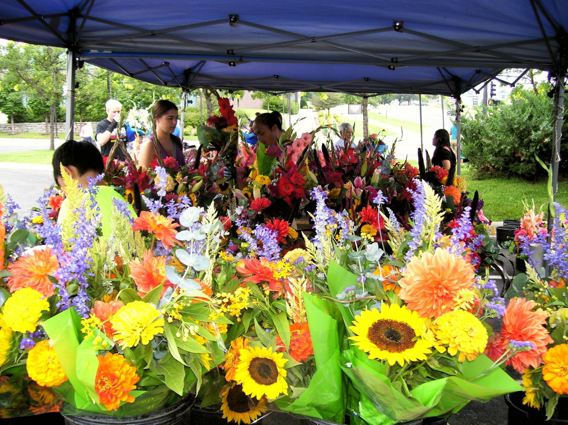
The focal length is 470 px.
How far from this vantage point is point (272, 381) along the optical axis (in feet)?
3.08

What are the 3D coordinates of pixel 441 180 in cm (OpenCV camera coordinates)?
(104, -21, 307)

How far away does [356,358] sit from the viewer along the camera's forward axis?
3.00 feet

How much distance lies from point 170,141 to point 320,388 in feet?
9.31

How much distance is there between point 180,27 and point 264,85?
2.58 metres

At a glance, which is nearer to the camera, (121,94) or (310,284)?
(310,284)

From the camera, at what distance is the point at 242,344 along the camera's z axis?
1.05m

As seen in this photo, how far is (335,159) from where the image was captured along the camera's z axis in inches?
104

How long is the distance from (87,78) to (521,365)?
16.4 meters

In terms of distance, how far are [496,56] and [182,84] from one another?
332 centimetres

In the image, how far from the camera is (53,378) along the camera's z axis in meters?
0.87

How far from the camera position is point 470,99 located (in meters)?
26.0

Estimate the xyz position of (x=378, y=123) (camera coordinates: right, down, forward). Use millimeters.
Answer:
(4343, -4077, 21438)

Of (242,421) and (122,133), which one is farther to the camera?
(122,133)

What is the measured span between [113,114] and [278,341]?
4954 millimetres

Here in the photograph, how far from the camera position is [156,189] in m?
2.18

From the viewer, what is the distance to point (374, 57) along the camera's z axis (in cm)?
356

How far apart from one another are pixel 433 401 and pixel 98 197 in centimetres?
92

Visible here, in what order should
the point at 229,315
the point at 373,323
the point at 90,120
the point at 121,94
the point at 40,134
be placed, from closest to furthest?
the point at 373,323
the point at 229,315
the point at 121,94
the point at 90,120
the point at 40,134

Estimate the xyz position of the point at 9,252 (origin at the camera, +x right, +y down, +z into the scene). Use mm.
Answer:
(-652, 95, 1105)

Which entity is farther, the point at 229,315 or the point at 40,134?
the point at 40,134

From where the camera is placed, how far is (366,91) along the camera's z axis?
19.5 ft

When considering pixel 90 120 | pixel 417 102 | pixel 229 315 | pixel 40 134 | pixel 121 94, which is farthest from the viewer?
pixel 417 102
